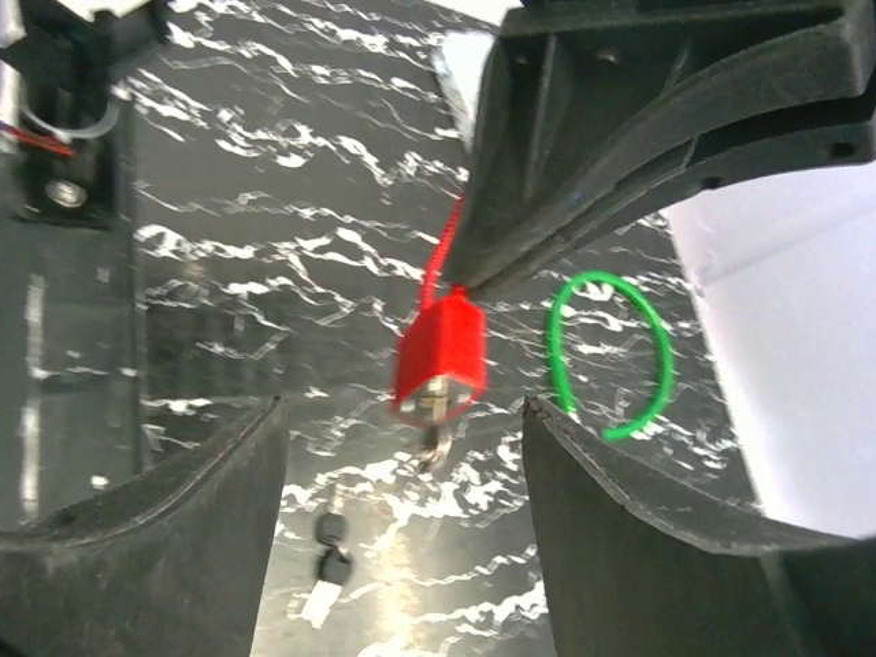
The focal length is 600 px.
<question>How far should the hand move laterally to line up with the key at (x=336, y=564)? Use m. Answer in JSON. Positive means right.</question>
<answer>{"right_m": -0.047}</answer>
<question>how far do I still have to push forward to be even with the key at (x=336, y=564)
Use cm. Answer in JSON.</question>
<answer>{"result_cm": 7.0}</answer>
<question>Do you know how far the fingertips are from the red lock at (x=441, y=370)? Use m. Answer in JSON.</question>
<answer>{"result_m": 0.032}</answer>
